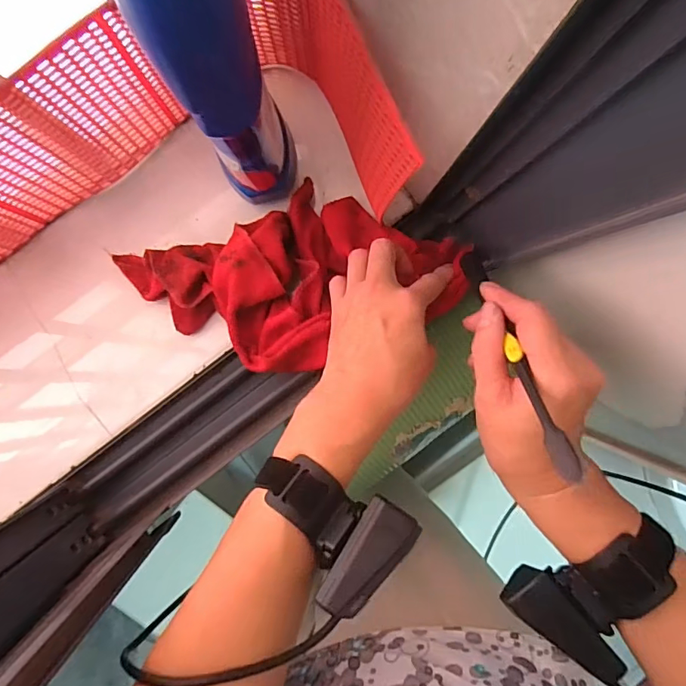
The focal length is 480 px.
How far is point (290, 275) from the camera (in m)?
0.370
